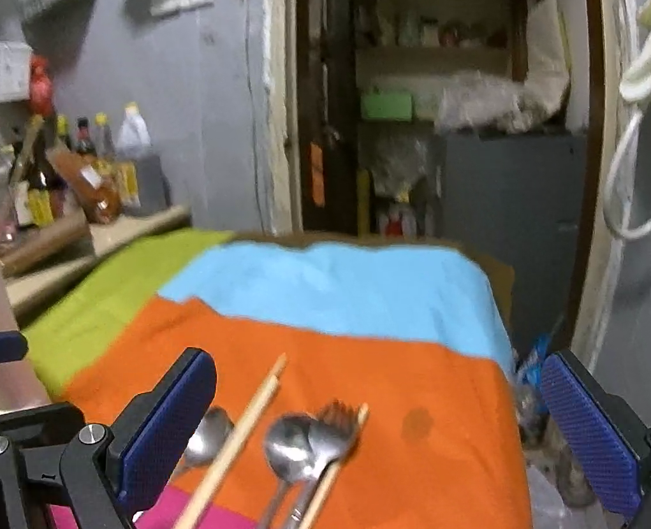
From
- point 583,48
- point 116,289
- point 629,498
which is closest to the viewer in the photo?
point 629,498

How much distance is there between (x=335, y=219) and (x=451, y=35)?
114.6 cm

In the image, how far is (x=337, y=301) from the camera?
397 mm

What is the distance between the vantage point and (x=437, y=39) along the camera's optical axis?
1694 millimetres

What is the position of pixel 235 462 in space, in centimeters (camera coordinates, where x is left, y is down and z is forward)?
(6.1, 12.7, 22.6)

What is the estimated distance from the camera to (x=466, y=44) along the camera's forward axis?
1663 millimetres

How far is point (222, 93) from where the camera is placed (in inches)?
30.02

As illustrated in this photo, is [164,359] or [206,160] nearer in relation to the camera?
[164,359]

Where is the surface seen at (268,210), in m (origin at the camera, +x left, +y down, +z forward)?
(0.124, -0.117, 0.842)

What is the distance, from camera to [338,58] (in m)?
1.419

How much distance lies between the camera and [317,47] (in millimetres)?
1437

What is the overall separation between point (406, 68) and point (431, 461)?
6.507 feet

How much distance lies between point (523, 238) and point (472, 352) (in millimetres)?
915

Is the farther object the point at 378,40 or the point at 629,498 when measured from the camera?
the point at 378,40

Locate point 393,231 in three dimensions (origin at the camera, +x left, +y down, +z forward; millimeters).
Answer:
(-309, -152, 1760)

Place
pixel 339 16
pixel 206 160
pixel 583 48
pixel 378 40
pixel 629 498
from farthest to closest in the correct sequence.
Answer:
pixel 378 40 > pixel 339 16 > pixel 583 48 > pixel 206 160 > pixel 629 498

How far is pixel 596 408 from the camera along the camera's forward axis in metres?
0.070

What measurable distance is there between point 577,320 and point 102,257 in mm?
1040

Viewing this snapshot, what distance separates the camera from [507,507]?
176 millimetres

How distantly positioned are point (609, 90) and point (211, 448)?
0.883 m

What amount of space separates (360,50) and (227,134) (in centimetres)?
135.9

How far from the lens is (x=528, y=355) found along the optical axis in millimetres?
1159

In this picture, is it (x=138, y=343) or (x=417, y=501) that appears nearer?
(x=417, y=501)
